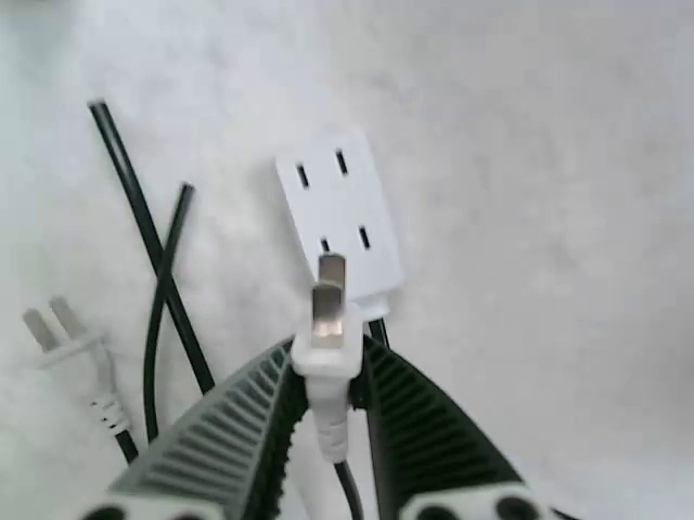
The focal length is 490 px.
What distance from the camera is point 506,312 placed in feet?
0.524

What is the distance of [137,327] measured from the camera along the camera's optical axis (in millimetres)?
181

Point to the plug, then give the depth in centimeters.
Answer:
(328, 325), 10.9 centimeters

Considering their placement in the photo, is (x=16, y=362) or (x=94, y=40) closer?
(x=94, y=40)

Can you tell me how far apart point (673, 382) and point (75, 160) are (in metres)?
0.213

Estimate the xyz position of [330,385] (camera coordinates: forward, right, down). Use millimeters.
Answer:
(115, -4, 29)

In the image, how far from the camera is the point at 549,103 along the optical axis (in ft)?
0.486

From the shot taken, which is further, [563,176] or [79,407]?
[79,407]

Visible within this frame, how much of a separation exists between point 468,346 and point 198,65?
0.128m

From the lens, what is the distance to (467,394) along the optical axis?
165 mm

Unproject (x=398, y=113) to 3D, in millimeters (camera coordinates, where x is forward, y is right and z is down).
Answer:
(155, 16, -47)

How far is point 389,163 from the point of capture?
0.158 metres

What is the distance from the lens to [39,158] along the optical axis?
17.5 cm

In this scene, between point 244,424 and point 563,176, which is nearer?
point 244,424

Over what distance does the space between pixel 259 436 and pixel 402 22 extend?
0.125 metres

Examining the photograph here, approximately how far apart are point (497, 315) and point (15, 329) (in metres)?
0.179

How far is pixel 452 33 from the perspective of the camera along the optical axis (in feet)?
0.488

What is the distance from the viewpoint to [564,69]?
146mm
